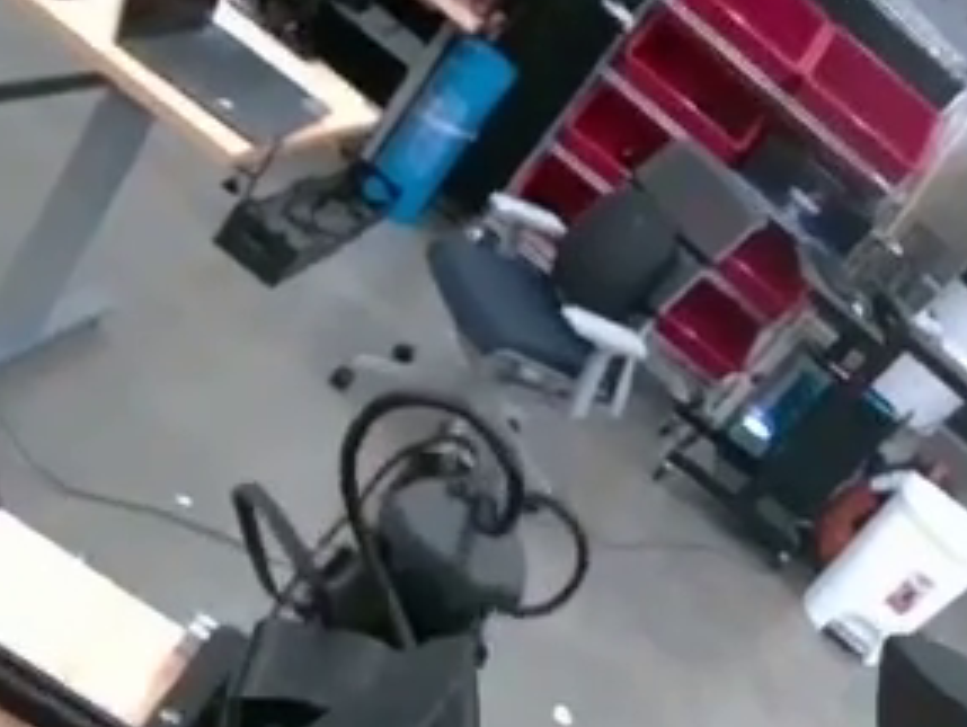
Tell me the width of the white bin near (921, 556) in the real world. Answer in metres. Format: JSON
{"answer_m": 0.387}

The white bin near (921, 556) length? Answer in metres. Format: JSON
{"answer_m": 0.626}

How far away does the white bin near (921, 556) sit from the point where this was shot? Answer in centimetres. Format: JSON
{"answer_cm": 374.7}

